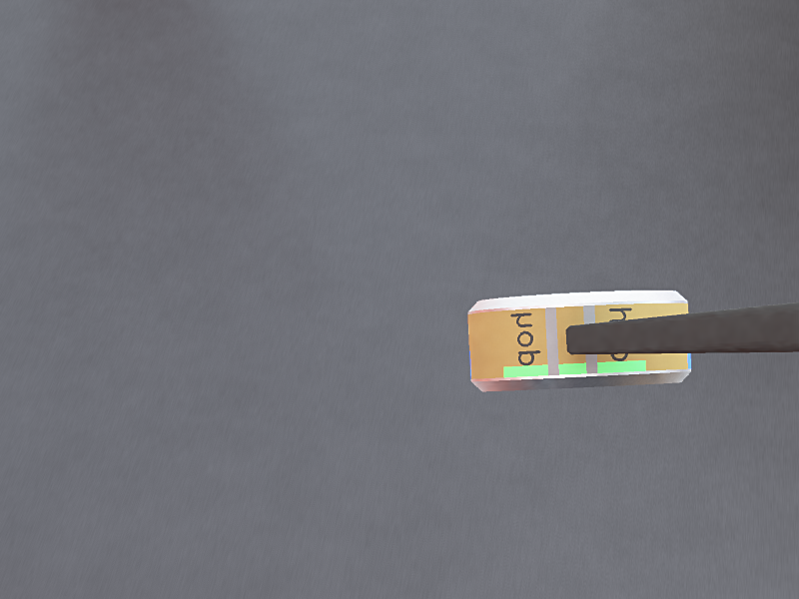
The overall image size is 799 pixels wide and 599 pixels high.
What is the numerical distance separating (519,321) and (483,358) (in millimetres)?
24

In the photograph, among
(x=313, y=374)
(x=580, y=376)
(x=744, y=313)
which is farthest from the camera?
(x=313, y=374)

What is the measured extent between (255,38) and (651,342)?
206.7 centimetres

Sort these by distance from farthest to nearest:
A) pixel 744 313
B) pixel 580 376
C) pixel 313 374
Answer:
1. pixel 313 374
2. pixel 580 376
3. pixel 744 313

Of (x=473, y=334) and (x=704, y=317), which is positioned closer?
(x=704, y=317)

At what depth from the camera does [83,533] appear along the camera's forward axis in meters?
2.031

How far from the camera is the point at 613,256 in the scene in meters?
2.363

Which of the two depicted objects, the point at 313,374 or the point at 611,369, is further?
the point at 313,374

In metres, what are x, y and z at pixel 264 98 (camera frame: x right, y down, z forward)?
(-0.175, -0.260, 2.622)

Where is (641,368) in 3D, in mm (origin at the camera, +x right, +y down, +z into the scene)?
(89, 26, 749)

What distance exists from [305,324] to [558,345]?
1.537 metres

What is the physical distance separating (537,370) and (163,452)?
1408 mm

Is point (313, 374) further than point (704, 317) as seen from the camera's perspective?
Yes

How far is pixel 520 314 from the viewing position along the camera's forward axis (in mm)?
753

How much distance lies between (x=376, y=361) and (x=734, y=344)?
153.3cm

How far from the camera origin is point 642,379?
752mm

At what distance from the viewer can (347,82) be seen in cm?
264.8

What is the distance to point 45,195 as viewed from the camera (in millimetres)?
2466

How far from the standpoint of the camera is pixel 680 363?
2.506ft

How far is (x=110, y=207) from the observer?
2446 mm

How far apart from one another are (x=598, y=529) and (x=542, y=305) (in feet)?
4.286

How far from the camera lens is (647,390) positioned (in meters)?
2.184

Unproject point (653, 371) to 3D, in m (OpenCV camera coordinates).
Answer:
(0.094, 0.027, 0.752)
